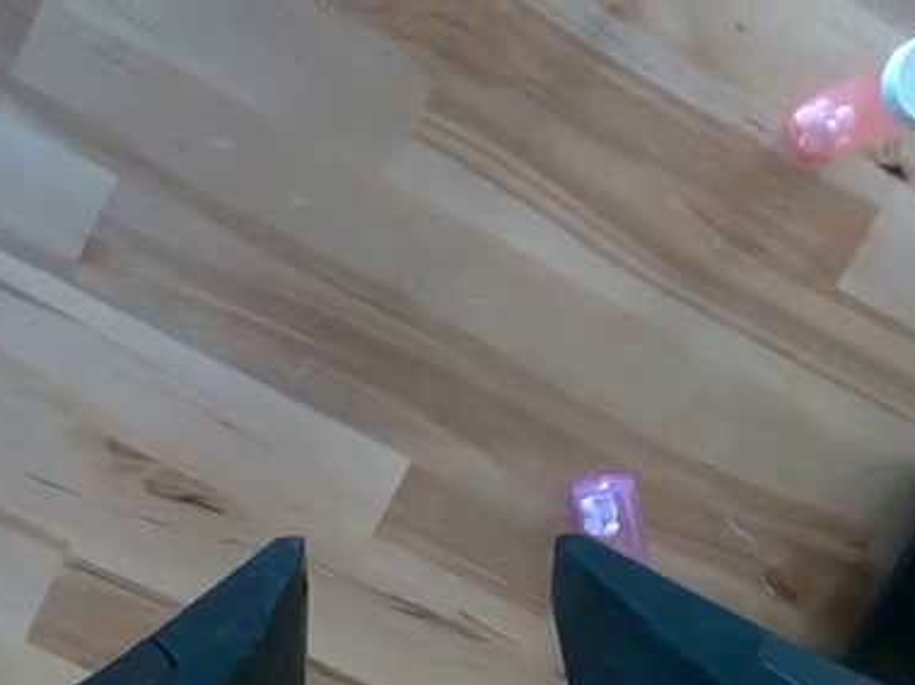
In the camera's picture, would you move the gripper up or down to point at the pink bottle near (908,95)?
up

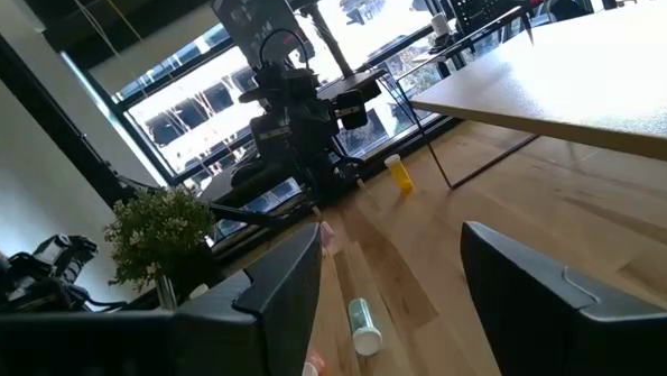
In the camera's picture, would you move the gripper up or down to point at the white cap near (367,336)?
down

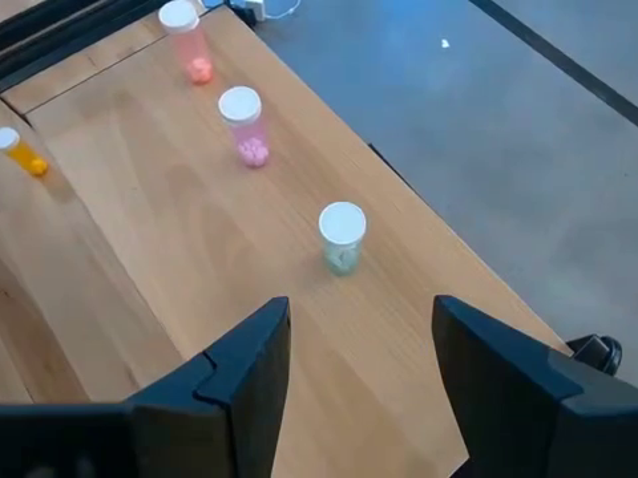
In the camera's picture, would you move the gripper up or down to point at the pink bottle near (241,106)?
up

